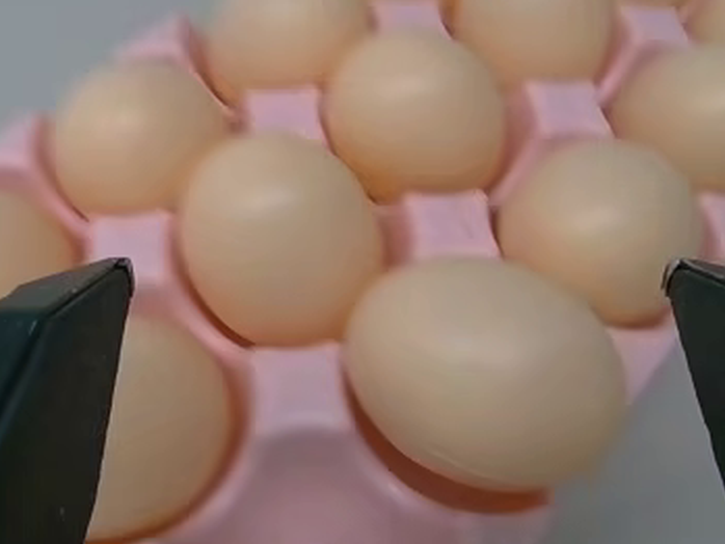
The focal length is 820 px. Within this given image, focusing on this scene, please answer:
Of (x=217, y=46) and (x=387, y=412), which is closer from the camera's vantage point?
(x=387, y=412)

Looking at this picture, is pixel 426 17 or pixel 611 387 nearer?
pixel 611 387

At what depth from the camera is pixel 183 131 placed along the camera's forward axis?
0.165 meters

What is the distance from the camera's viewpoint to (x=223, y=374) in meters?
0.149

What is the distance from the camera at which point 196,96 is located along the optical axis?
17.1cm

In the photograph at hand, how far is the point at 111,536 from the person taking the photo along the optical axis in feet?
0.434

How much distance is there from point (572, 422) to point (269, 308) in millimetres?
57

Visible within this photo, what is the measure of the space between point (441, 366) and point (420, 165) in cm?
5.3

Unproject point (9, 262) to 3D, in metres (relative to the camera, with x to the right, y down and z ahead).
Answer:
(-0.065, -0.002, 0.149)

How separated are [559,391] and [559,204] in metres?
0.038

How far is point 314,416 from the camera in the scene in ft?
0.475

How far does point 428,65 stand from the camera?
17.2cm

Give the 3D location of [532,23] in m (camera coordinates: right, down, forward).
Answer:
(0.041, -0.060, 0.196)

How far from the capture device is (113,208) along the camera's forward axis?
0.165 metres

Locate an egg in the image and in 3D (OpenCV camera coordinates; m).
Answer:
[482, 368], at (0.019, 0.015, 0.133)

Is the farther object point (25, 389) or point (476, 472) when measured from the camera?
point (476, 472)

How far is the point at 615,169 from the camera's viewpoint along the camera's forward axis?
15.9 cm

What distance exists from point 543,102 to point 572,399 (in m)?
0.078
